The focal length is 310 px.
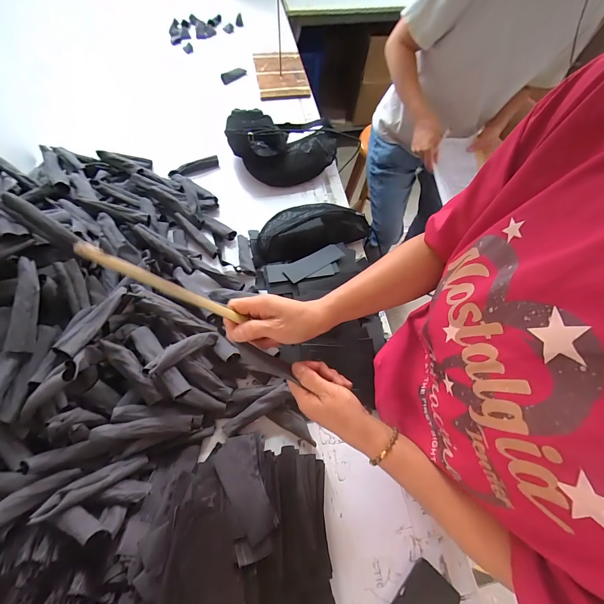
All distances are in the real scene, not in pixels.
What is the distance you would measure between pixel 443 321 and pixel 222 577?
47.2cm

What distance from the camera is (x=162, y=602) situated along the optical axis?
39.0 cm

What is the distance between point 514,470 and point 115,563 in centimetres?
52.5

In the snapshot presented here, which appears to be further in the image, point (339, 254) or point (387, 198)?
point (387, 198)

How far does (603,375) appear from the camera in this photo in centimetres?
18.8

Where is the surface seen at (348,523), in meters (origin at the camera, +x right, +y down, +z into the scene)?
(0.083, 0.395, 0.545)

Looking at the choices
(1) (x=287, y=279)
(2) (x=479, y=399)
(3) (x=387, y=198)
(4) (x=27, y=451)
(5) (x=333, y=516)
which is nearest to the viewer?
(2) (x=479, y=399)

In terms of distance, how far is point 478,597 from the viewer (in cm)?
50.5

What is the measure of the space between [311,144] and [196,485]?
0.88 m

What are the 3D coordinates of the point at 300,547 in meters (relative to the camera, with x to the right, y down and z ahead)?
(-0.002, 0.384, 0.479)

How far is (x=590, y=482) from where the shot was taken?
0.19 meters

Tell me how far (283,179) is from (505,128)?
72.5cm

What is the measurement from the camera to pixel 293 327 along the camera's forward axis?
0.37 metres

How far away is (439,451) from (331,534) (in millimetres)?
336

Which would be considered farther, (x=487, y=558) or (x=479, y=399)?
(x=487, y=558)

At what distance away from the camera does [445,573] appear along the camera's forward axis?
0.53m

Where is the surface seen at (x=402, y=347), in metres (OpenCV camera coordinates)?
(0.156, 0.071, 0.474)

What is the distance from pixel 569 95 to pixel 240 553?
65.2 centimetres

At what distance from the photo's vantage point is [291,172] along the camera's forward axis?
2.941 ft

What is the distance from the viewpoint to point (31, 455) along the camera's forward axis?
1.536 feet

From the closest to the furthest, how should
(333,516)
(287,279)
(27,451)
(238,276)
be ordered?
(27,451) < (333,516) < (287,279) < (238,276)

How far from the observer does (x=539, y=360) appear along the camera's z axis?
22.0cm

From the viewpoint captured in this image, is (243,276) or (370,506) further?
(243,276)
